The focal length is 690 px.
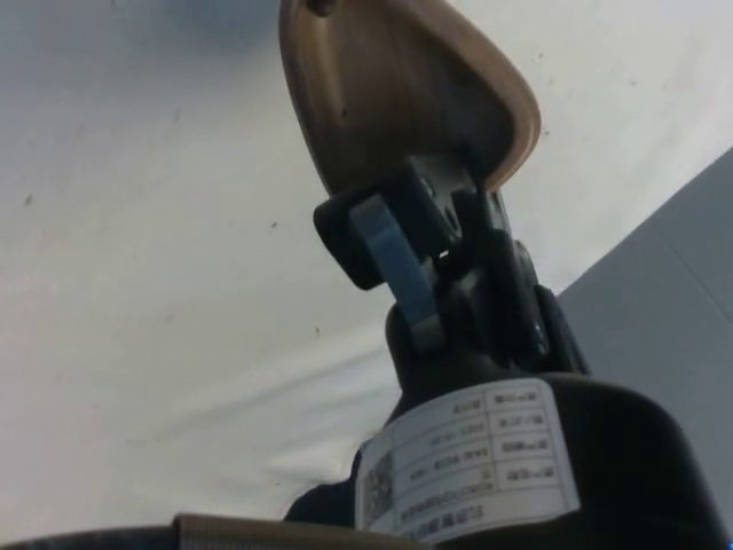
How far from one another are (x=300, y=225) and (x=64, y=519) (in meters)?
0.38

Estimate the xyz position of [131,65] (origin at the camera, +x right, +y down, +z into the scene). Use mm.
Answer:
(-89, -83, 262)

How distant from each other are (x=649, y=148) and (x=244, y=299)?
31.4 cm

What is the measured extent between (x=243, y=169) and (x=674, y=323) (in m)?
1.04

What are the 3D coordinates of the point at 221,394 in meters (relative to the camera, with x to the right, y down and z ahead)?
(-0.113, 0.083, 0.537)

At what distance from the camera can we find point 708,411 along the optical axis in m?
1.16

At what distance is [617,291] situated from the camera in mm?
1249

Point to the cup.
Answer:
(395, 97)

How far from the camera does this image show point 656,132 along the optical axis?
0.50 meters

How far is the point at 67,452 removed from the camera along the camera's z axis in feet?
1.64

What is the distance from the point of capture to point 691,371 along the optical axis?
1177 millimetres

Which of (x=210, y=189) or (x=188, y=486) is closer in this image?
(x=210, y=189)

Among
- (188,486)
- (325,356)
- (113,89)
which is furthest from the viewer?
(188,486)

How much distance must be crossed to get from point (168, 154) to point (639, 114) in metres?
0.32

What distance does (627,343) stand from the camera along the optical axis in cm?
124.1

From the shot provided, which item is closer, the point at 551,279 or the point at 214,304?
the point at 214,304

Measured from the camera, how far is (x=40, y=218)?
11.97 inches

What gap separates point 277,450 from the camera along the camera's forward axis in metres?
0.71
